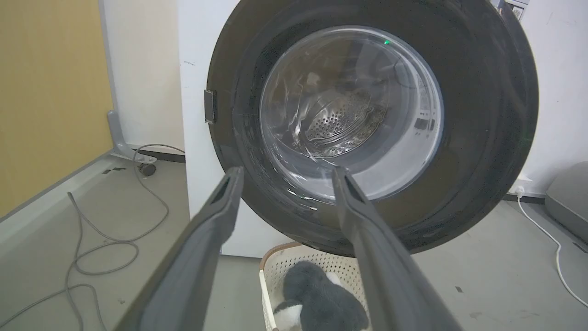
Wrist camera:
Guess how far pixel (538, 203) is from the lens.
Around 46.6 inches.
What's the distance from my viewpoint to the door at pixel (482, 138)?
The door at pixel (482, 138) sits about 12.1 inches away.
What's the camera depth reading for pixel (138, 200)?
Roughly 32.2 inches from the viewpoint.
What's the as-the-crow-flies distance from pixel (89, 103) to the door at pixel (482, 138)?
Somewhere around 45.4 inches.
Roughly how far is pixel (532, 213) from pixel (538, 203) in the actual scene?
It comes to 6.9 inches.
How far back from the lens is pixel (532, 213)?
Looks like 42.8 inches.
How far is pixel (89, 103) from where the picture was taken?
About 32.0 inches from the camera.
